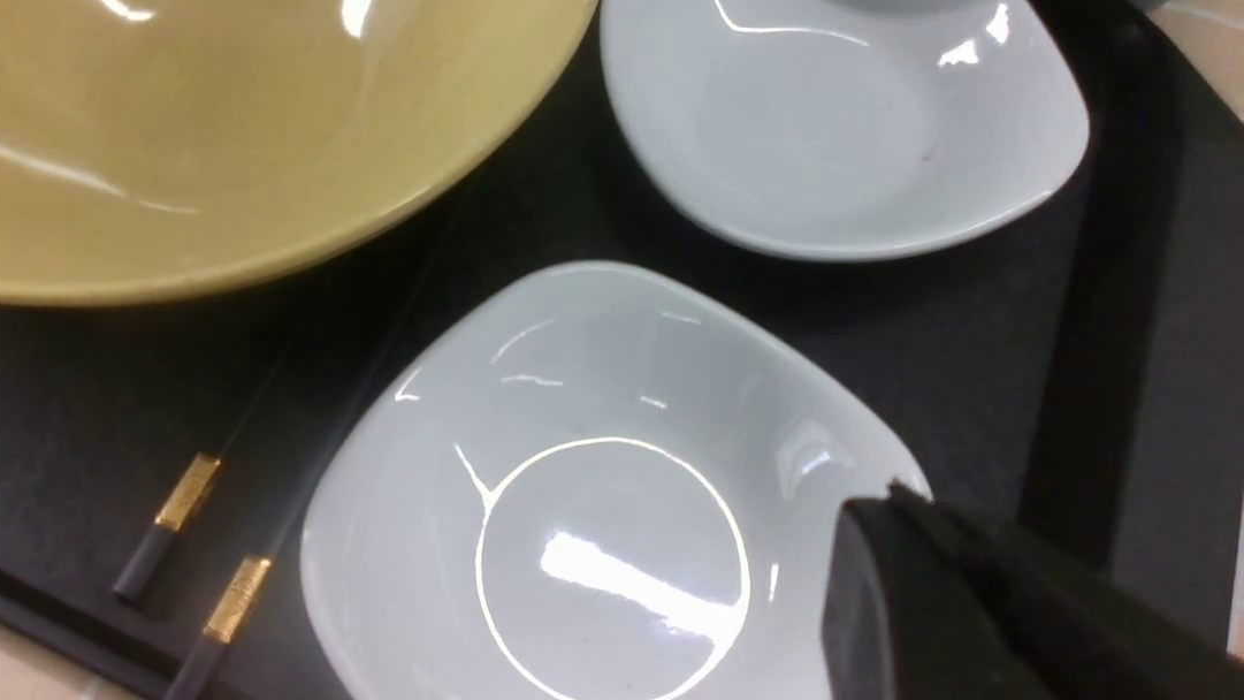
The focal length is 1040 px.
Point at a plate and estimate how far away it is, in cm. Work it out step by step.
Pixel: (596, 471)
Opposite edges: (321, 481), (924, 481)
Size in pixels = 924 − 321 = 603 px
Physical size ≈ 13.9 cm
Distance = focal length × physical size / size in pixels = 1040 × 13.9 / 603 = 24.0 cm
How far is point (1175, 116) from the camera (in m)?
0.29
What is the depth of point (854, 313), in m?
0.29
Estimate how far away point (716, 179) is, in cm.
30.3
